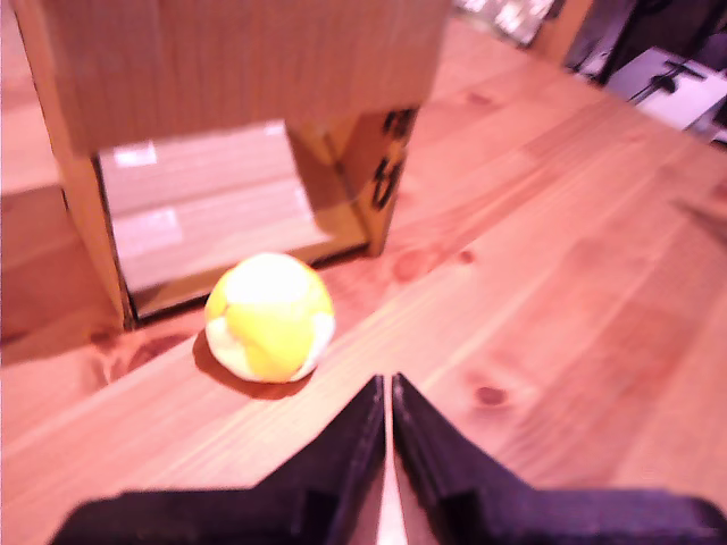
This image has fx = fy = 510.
Prompt: Give me the range from the camera to the point at column 185, row 100. Report lengths in cm.
Response: approx. 18.9 centimeters

Prompt: Depth check: which is nearer the camera, the point at column 265, row 33 or the point at column 526, row 298?
Response: the point at column 265, row 33

Prompt: Need depth of the point at column 110, row 495 from the camera. Report lengths in cm.
Response: approx. 19.9 centimeters

Prompt: Are the camera and the point at column 541, row 190 more than 20 centimeters apart? True or false?
Response: true

Prompt: Tell me the distance between the camera and the point at column 222, row 41. Report lengths in cm.
Response: approx. 18.1 centimeters

Prompt: Less than 30 centimeters between the lens and the point at column 526, row 179? True or false?
Response: false

